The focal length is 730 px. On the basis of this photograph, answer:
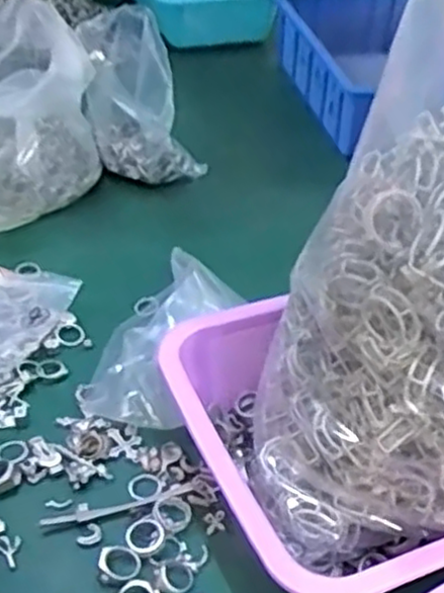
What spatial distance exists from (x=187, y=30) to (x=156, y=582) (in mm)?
787

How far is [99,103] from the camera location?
2.471 feet

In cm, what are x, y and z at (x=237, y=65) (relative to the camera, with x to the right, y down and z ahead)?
(2.3, -29.9, 101.9)

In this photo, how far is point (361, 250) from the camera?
0.327 metres

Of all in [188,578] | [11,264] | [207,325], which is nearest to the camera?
[188,578]

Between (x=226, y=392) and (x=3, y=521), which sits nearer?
(x=3, y=521)

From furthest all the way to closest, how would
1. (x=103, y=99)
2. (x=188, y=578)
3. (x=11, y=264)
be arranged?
(x=103, y=99) → (x=11, y=264) → (x=188, y=578)

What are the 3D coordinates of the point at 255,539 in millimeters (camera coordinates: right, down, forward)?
(16, 123, 361)

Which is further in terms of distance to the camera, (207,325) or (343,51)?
(343,51)

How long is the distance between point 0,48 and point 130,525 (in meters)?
0.460

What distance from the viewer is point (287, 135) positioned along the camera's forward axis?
0.844m

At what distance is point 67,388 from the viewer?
54.6cm

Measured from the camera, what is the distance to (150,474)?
0.484 meters

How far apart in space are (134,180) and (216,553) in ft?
1.415

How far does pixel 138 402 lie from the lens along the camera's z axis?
1.678ft

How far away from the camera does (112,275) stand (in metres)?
0.713

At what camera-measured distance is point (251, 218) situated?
0.732 metres

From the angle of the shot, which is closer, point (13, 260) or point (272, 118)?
point (13, 260)

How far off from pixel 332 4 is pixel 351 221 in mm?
735

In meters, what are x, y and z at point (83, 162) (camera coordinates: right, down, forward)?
(-0.129, -0.123, 0.737)

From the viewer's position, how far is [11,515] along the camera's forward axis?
1.500ft

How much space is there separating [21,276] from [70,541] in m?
0.252

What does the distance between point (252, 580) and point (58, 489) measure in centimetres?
14.0
